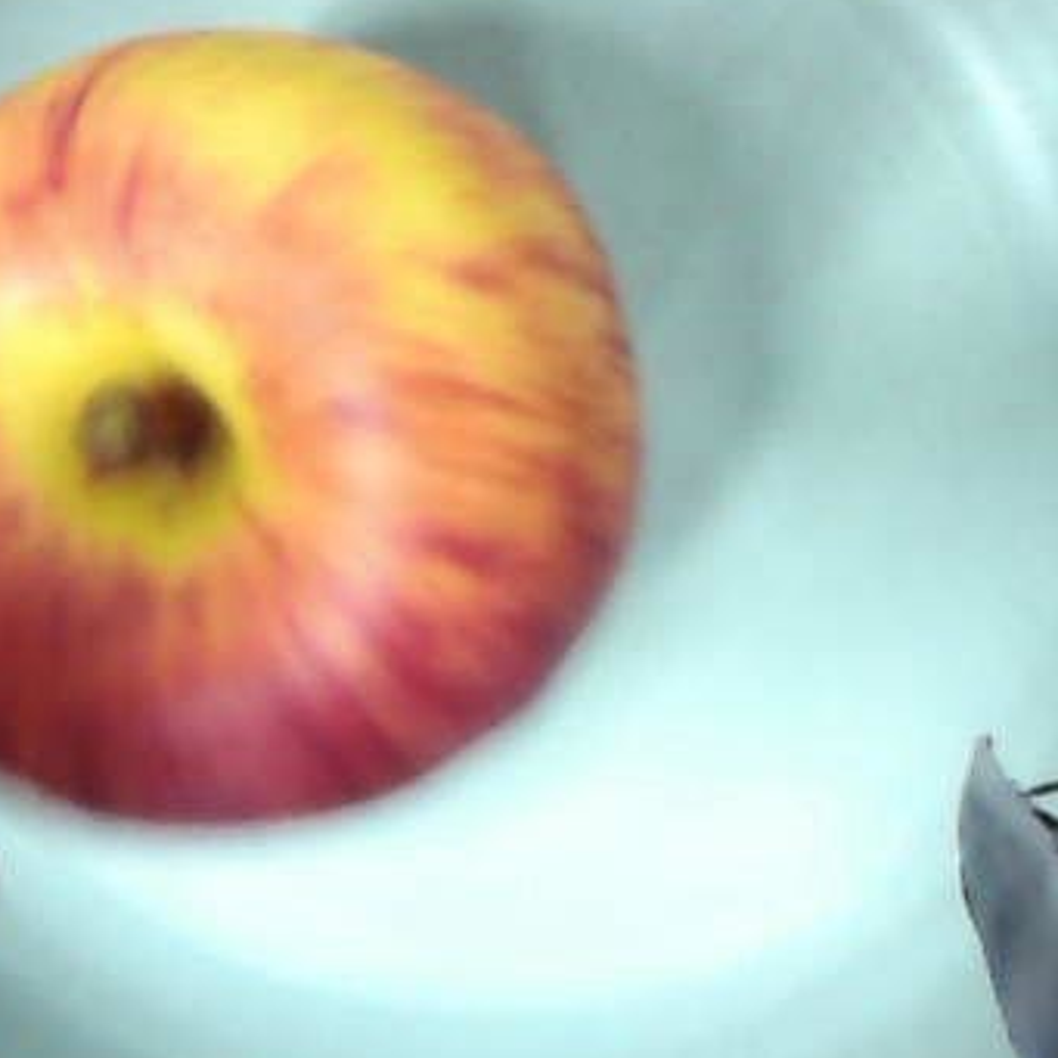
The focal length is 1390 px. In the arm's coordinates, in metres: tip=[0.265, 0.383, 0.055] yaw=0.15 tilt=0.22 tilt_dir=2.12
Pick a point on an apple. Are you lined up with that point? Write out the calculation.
Apple: pixel (221, 380)
Spot straight below the gripper: (515, 706)
Gap right in the image ≈ -0.018 m
Gap up in the image ≈ 0.042 m
Image right, in the arm's axes = (cos(yaw), sin(yaw)) = (cos(0.15), sin(0.15)) = (0.989, 0.149)
Image up, in the arm's axes = (-sin(yaw), cos(yaw)) = (-0.149, 0.989)
Move = gap right · image right + gap up · image up = -0.018 · (0.989, 0.149) + 0.042 · (-0.149, 0.989) = (-0.024, 0.039) m
Target = tip + move = (0.265, 0.383) + (-0.024, 0.039) = (0.241, 0.422) m
Distance to move = √((-0.024)² + 0.039²) = 0.046 m
Lined up (within 0.02 m)? 0.046 ≥ 0.02, so no
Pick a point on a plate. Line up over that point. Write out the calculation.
Plate: pixel (972, 125)
Spot straight below the gripper: (515, 706)
Gap right in the image ≈ 0.048 m
Gap up in the image ≈ 0.068 m
Image right, in the arm's axes = (cos(yaw), sin(yaw)) = (cos(0.15), sin(0.15)) = (0.989, 0.149)
Image up, in the arm's axes = (-sin(yaw), cos(yaw)) = (-0.149, 0.989)
Move = gap right · image right + gap up · image up = 0.048 · (0.989, 0.149) + 0.068 · (-0.149, 0.989) = (0.037, 0.074) m
Target = tip + move = (0.265, 0.383) + (0.037, 0.074) = (0.302, 0.457) m
Distance to move = √(0.037² + 0.074²) = 0.083 m
Lined up before moving (within 0.02 m)? 0.083 ≥ 0.02, so no
